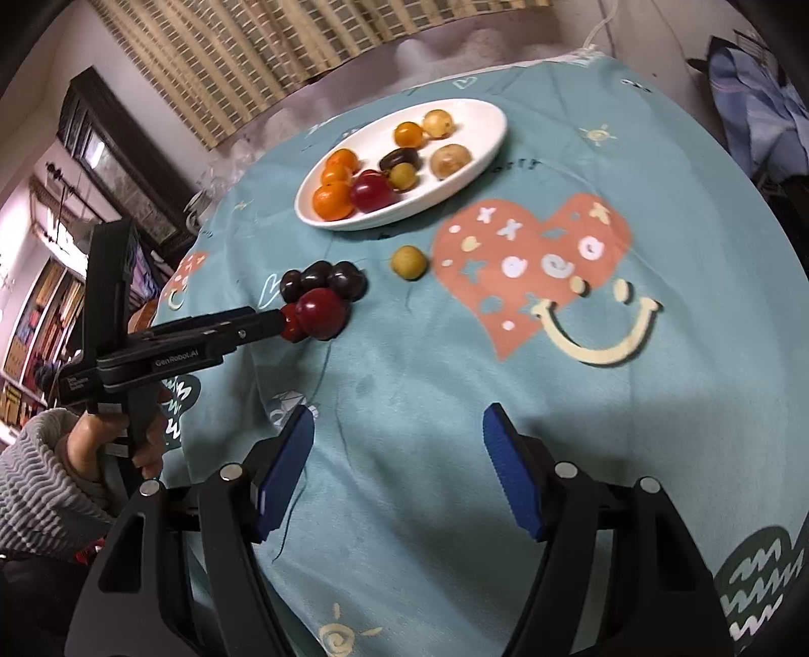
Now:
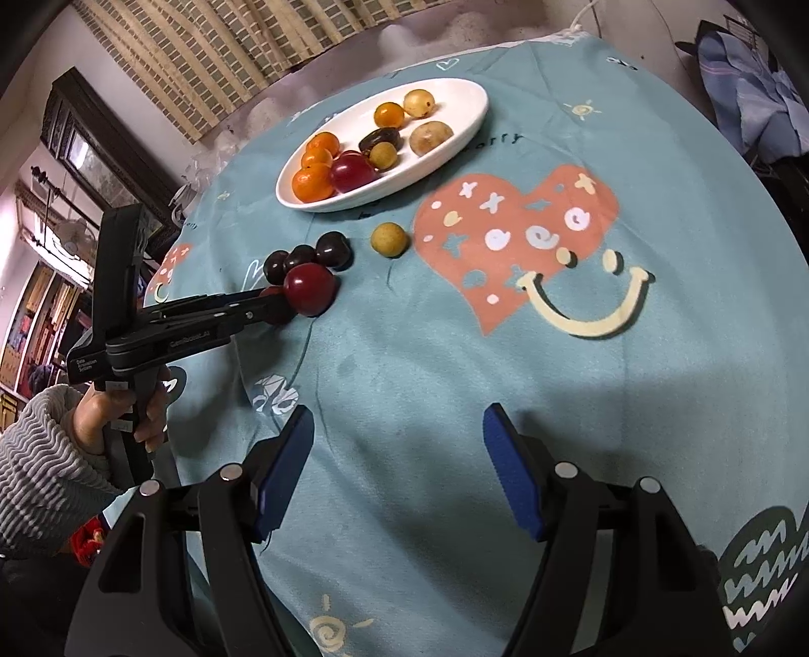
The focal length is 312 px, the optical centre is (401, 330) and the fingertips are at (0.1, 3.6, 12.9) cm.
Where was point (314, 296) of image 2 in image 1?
[327, 320]
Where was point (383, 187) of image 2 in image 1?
[403, 209]
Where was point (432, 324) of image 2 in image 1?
[449, 348]
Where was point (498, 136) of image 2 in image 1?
[515, 161]
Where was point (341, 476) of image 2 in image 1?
[357, 491]
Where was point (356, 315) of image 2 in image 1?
[375, 336]
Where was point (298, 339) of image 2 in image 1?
[317, 358]
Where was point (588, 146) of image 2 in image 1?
[604, 174]
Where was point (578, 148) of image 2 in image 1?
[594, 176]
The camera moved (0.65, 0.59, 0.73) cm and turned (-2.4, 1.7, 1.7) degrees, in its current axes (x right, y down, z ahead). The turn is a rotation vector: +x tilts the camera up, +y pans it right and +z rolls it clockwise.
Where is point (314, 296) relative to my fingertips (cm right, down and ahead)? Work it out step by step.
Same point in image 1: (327, 320)
Lens distortion: too large to triangulate
Estimated depth ~ 21.2 cm
Right of the camera = (x - centre x) * depth / focal length = (314 - 401) * 21.2 / 312 = -5.9 cm
Down from the camera = (y - centre y) * depth / focal length = (296 - 330) * 21.2 / 312 = -2.3 cm
Offset = (right, down, depth) - fingertips = (-5.9, -2.3, 21.2) - (0.1, 3.6, 12.9) = (-6.0, -5.9, 8.3) cm
Between the fingers? no
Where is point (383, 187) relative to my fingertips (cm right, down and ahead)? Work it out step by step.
Same point in image 1: (403, 209)
Lens distortion: small
With the camera's turn undone = (403, 209) rotated by (2.4, -1.7, -1.7) degrees = (390, 194)
Shift in x = 390 - 383 = 7 px, too small to triangulate
Estimated depth ~ 22.6 cm
Right of the camera ~ -1.4 cm
Down from the camera ~ -11.3 cm
Offset = (right, down, depth) - fingertips = (-1.4, -11.3, 22.6) - (0.1, 3.6, 12.9) = (-1.5, -14.9, 9.7) cm
Between the fingers? no
